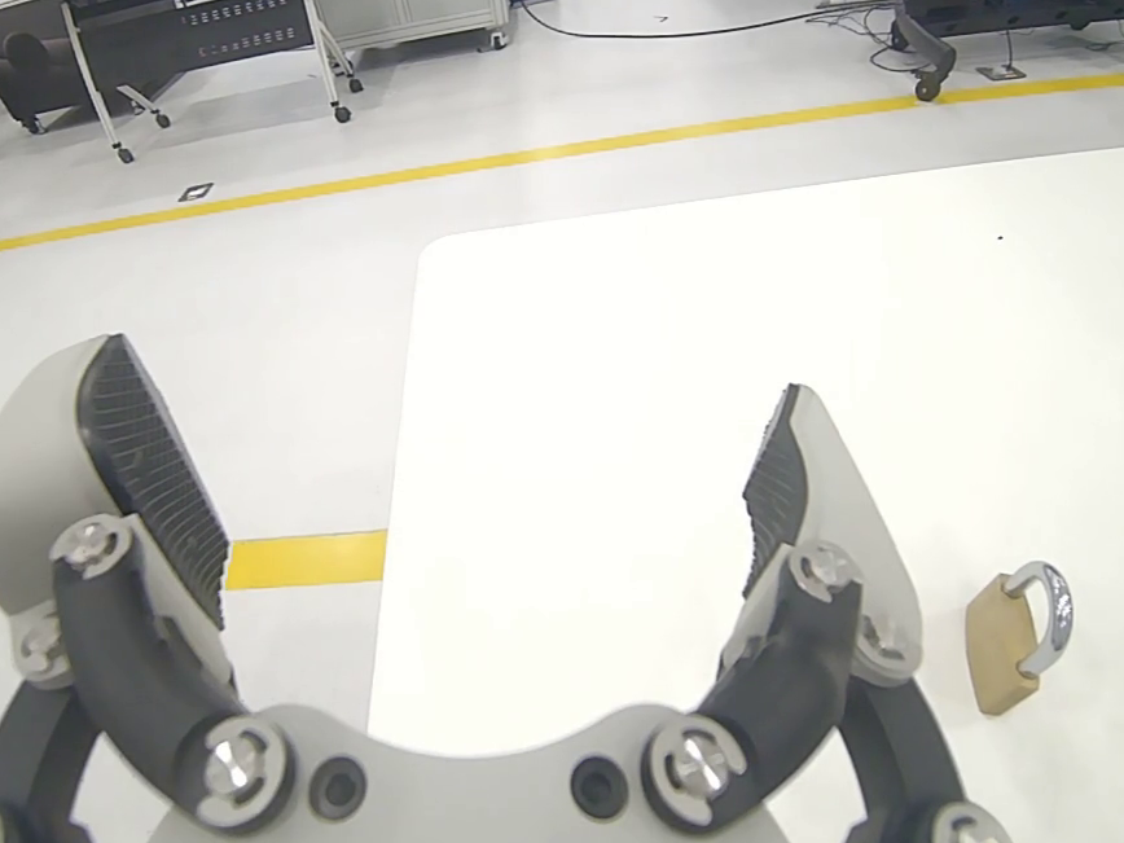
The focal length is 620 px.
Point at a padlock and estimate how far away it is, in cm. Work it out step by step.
Position in the image: (1005, 651)
Edges: (1019, 569), (1019, 701)
Apparent span = 701 − 569 = 132 px
Physical span ≈ 4.6 cm
Distance from the camera = focal length × physical span ÷ apparent span = 620 × 4.6 ÷ 132 = 21.6 cm
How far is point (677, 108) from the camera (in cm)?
221.7
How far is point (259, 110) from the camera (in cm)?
286.8
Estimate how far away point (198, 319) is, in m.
1.766
